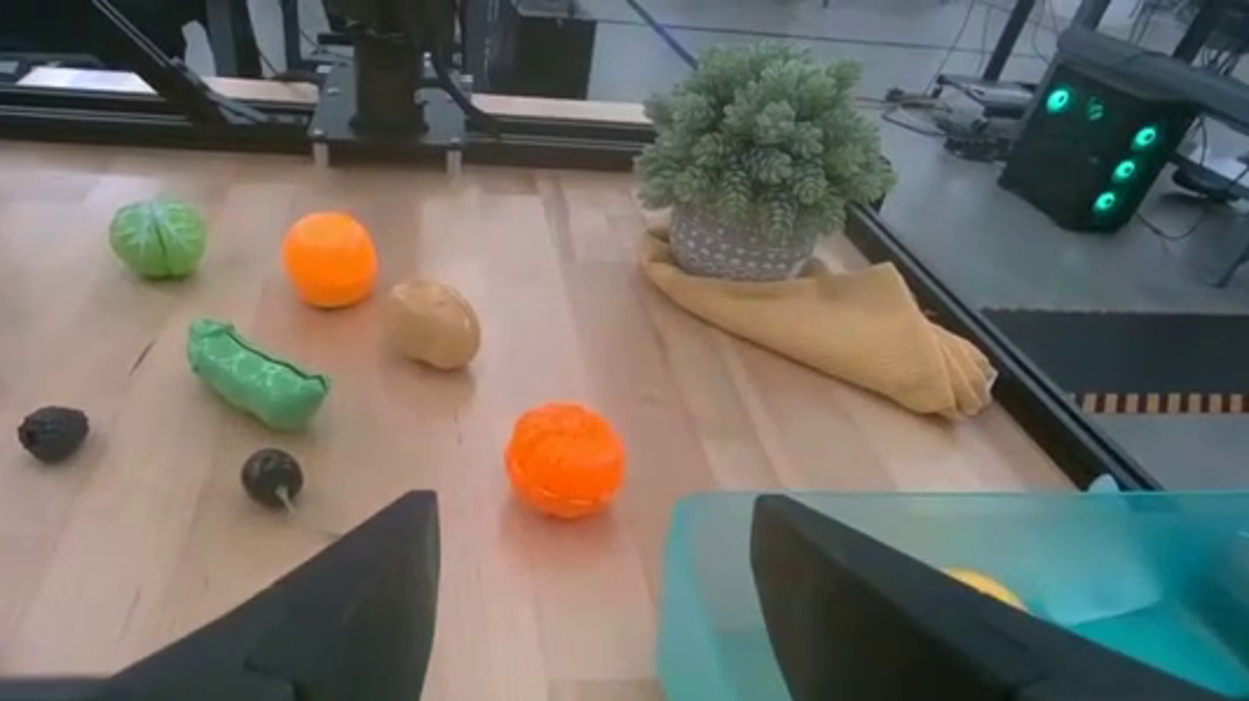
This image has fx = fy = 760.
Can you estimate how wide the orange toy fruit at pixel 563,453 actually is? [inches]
about 2.0 inches

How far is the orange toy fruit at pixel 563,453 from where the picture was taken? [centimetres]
about 32.1 centimetres

